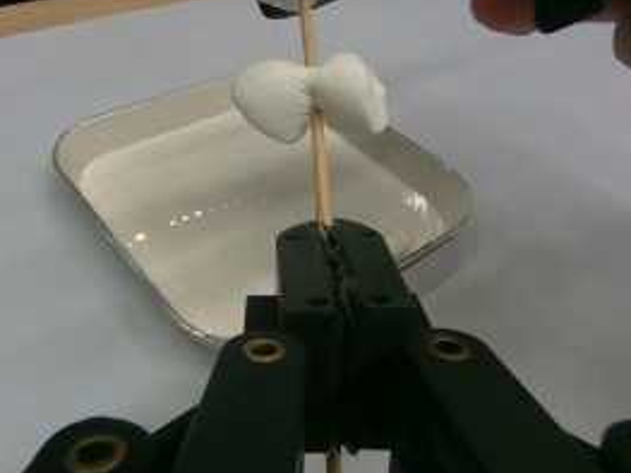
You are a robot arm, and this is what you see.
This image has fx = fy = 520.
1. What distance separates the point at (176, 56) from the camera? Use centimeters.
33.4 centimeters.
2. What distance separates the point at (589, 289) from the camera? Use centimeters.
23.5 centimeters.
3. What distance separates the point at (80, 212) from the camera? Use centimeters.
22.4 centimeters.
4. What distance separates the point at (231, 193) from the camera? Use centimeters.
24.4 centimeters.
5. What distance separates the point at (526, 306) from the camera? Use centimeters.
22.3 centimeters.
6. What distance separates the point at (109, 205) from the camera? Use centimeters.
22.7 centimeters.
